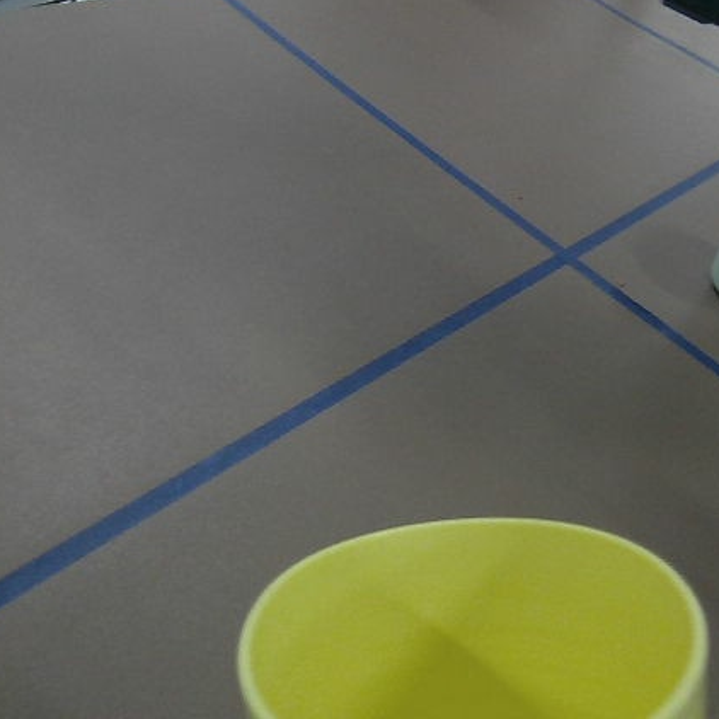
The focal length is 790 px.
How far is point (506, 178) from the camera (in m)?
0.558
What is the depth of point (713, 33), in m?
0.866
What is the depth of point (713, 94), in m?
0.750
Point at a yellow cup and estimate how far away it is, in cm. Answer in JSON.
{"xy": [484, 617], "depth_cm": 16.2}
